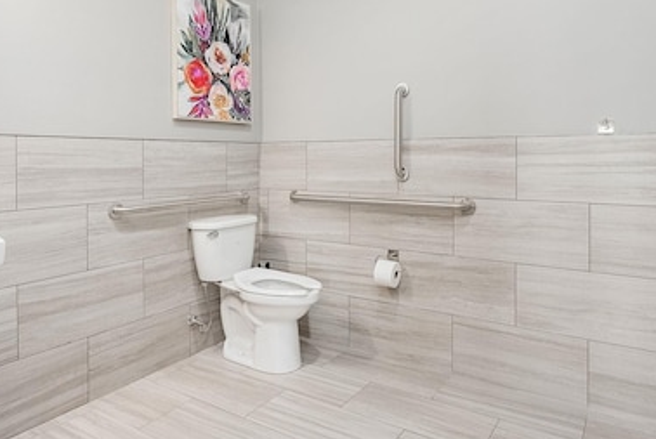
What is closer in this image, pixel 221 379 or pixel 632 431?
pixel 632 431

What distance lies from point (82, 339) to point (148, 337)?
0.34m

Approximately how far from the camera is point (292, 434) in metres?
2.04

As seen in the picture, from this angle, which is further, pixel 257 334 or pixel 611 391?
pixel 257 334

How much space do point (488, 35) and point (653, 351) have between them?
1431 millimetres

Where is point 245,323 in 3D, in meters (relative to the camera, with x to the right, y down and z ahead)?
(-0.43, 0.52, 2.63)

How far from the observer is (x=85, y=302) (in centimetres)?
215

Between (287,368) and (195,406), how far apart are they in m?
0.50

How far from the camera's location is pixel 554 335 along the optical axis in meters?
2.22

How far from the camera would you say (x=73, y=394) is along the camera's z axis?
216 centimetres

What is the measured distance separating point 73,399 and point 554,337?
2035mm

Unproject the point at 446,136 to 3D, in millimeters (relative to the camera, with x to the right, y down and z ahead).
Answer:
(559, -403, 2359)

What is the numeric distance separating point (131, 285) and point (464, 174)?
1.63m

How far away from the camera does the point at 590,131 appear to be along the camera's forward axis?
6.71ft

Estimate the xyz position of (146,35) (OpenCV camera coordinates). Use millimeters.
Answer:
(-867, -881, 2265)

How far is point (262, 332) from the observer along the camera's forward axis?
8.31 feet

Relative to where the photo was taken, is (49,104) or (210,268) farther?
(210,268)

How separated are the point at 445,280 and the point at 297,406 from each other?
875mm

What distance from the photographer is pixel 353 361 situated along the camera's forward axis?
8.81 ft

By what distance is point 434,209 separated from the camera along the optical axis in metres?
2.42

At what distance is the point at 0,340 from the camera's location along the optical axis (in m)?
1.88
